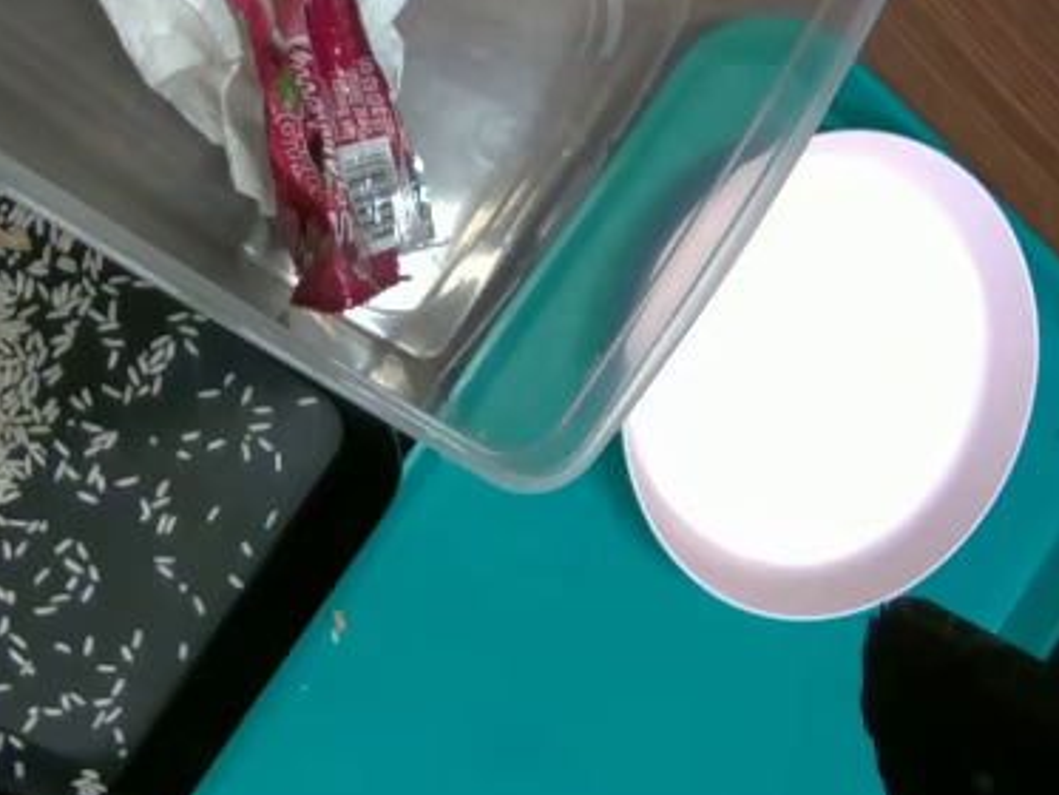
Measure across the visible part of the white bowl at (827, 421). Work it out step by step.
Real size ~ 18.4 cm
Edge pixels: (722, 595), (986, 194)
Size in the image = sqrt((986 - 722)**2 + (595 - 194)**2) = 480 px
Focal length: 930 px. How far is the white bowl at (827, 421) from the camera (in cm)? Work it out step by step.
Distance = focal length * real size / size in the image = 930 * 18.4 / 480 = 35.6 cm
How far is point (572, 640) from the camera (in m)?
0.349
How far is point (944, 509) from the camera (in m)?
0.376
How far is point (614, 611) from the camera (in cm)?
35.3
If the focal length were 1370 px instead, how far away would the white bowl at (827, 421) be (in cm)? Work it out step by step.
Distance = focal length * real size / size in the image = 1370 * 18.4 / 480 = 52.5 cm
